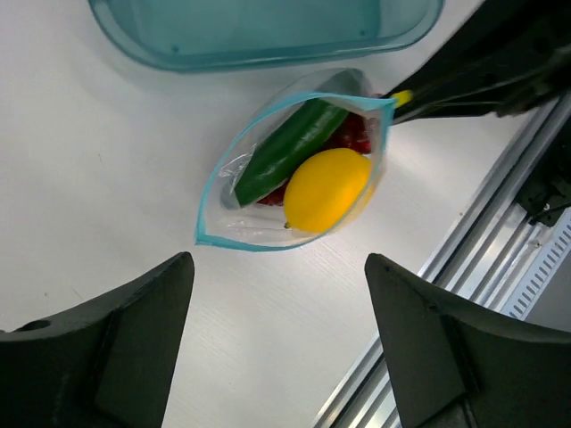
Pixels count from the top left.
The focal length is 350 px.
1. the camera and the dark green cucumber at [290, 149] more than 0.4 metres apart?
Nope.
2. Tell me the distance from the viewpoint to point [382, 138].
26.6 centimetres.
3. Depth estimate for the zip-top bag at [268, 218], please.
37.4 centimetres.
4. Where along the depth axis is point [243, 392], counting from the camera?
41.4 centimetres.
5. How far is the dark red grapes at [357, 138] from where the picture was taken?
30.1 centimetres.
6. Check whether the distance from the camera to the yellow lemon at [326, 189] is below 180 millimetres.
Nope.
